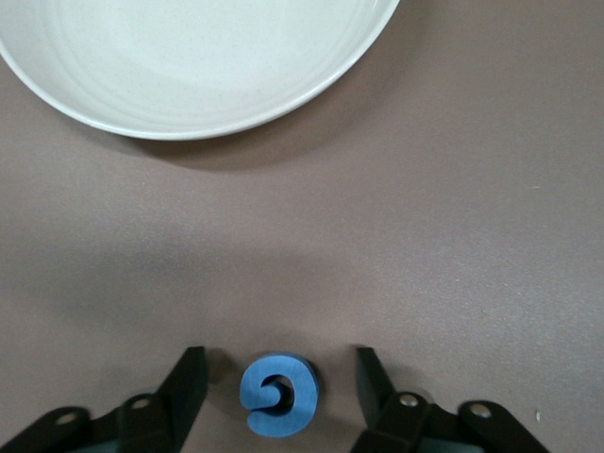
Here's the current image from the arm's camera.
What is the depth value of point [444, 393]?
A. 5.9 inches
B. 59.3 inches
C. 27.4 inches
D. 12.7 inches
A.
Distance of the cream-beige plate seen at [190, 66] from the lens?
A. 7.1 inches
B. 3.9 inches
A.
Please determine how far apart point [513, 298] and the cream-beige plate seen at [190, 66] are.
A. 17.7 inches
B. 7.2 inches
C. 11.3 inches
B.
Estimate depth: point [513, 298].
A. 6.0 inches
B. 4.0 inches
A.
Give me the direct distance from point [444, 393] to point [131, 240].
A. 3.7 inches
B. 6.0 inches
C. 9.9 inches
B.
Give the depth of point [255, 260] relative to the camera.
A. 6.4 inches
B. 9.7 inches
A.
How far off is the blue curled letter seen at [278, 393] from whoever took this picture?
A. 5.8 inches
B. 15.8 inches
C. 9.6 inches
A.
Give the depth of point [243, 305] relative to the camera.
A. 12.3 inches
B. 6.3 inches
B.
